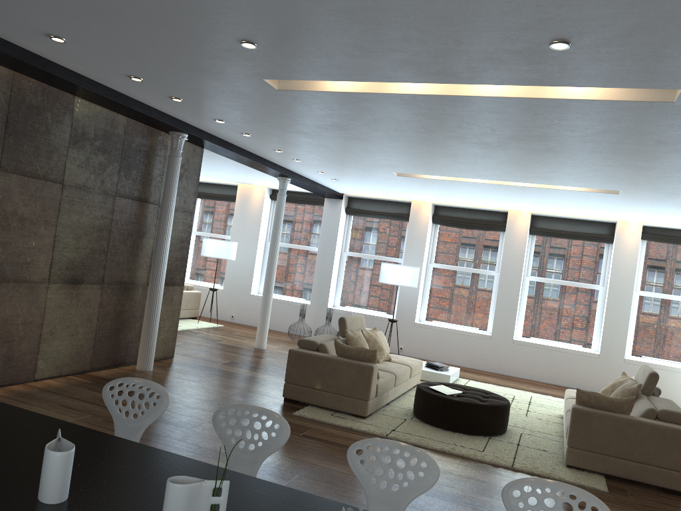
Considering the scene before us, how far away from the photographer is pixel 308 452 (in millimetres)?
4943

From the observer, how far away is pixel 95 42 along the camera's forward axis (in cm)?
443

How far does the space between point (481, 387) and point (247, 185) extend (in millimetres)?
6684

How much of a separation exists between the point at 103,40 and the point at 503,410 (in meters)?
5.14

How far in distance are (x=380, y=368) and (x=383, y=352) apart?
49 centimetres

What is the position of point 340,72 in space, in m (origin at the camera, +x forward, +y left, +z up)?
(4.34, 0.00, 1.34)

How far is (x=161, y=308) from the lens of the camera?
25.2 ft

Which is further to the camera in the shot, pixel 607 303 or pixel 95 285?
pixel 607 303

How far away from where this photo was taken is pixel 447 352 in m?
11.1

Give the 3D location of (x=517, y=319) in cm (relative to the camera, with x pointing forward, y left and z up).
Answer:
(1103, -331, -119)

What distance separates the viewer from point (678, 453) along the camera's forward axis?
17.0ft

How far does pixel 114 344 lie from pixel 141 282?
2.63 ft

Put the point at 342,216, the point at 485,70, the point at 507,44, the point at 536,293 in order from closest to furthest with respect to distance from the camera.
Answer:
the point at 507,44
the point at 485,70
the point at 536,293
the point at 342,216

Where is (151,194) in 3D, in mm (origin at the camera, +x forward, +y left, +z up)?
(7209, 2305, 744)

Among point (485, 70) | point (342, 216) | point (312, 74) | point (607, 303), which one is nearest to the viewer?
point (485, 70)

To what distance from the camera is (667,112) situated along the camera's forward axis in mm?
4184

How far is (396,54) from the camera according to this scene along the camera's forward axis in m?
3.82

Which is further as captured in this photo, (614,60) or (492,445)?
(492,445)

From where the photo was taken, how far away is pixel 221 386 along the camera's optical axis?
22.5 feet

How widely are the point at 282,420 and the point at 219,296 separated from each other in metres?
10.3

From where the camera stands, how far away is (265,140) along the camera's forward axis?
24.3 ft

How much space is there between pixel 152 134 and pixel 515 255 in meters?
6.76

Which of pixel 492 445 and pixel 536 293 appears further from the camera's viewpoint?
pixel 536 293
